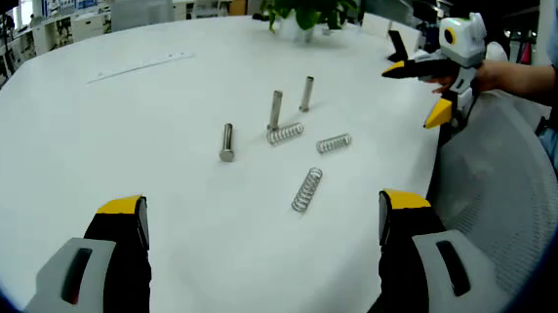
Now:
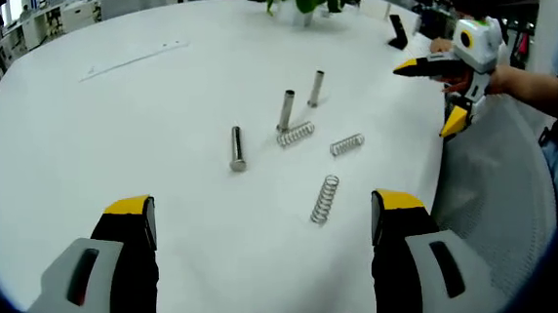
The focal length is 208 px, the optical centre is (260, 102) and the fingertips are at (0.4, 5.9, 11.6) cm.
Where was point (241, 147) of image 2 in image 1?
[231, 142]
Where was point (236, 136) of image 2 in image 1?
[227, 132]
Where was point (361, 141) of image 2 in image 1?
[348, 141]
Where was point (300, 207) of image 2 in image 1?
[283, 196]
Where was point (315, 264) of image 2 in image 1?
[297, 253]
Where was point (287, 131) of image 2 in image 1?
[276, 130]
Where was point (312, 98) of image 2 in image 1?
[303, 104]
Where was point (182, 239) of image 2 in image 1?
[174, 234]
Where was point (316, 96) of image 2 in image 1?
[307, 101]
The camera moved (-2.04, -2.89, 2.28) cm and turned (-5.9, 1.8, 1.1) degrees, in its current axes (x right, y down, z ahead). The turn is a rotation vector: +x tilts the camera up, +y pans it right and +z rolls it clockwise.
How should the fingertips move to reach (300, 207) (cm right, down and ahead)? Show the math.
In image 1: (283, 196)
Lens distortion: too large to triangulate
Depth by eye: about 18.4 cm
Right of the camera: about 4.0 cm
Down from the camera: about 10.4 cm
Offset = (right, down, depth) - fingertips = (4.0, 10.4, 18.4) - (0.4, 5.9, 11.6) = (3.6, 4.5, 6.8) cm
Is that point where the fingertips would close? no
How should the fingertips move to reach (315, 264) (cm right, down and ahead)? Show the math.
In image 1: (297, 253)
Lens distortion: too large to triangulate
Depth by eye: about 13.5 cm
Right of the camera: about 4.8 cm
Down from the camera: about 14.1 cm
Offset = (right, down, depth) - fingertips = (4.8, 14.1, 13.5) - (0.4, 5.9, 11.6) = (4.4, 8.2, 1.9) cm
Is that point where the fingertips would close? no
